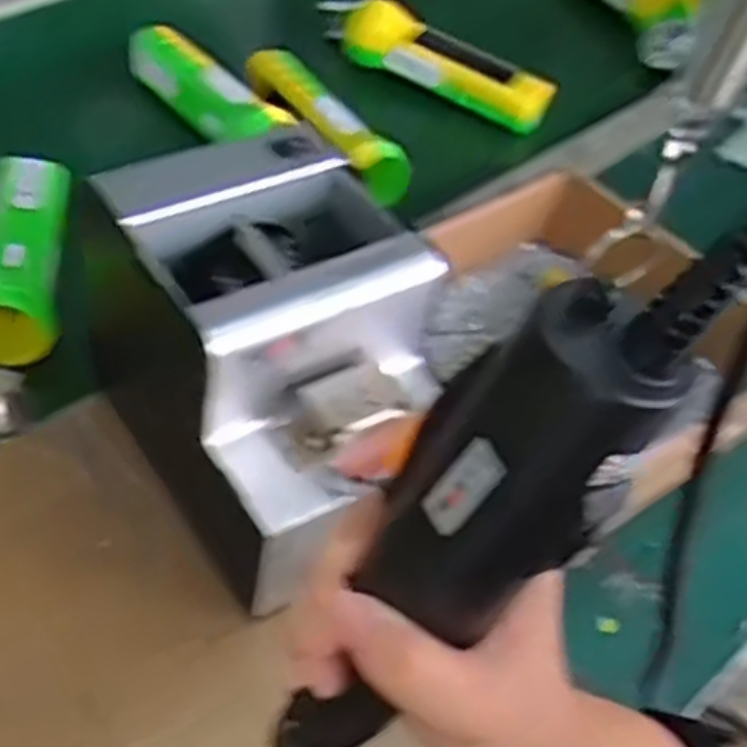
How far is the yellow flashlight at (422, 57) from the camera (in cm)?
77.5
